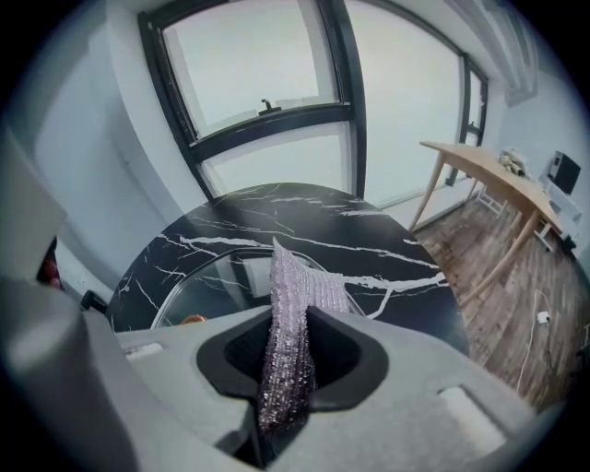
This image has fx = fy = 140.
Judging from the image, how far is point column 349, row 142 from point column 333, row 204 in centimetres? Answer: 73.4 cm
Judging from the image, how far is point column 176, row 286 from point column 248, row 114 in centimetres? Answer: 79.2 cm
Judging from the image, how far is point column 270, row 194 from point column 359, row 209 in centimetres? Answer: 22.8 cm
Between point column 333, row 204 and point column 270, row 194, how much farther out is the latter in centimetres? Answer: 8.7 cm
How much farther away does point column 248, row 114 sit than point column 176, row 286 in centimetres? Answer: 34.9 cm
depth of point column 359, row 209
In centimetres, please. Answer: 24.4 cm
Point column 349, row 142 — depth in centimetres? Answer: 72.8 cm
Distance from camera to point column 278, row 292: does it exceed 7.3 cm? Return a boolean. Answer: true
